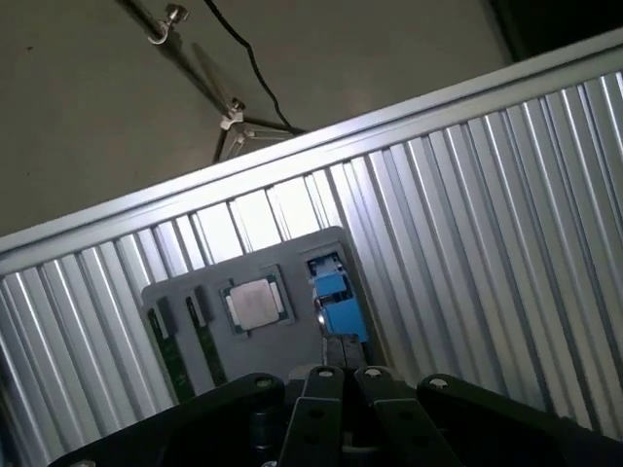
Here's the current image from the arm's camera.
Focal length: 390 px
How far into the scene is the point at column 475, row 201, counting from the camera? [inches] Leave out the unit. 14.8
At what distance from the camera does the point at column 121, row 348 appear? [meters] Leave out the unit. 0.380
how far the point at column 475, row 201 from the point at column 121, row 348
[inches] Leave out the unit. 14.9
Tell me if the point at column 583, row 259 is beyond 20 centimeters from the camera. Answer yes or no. yes
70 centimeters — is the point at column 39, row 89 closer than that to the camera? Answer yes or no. no
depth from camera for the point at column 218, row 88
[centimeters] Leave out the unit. 111.4
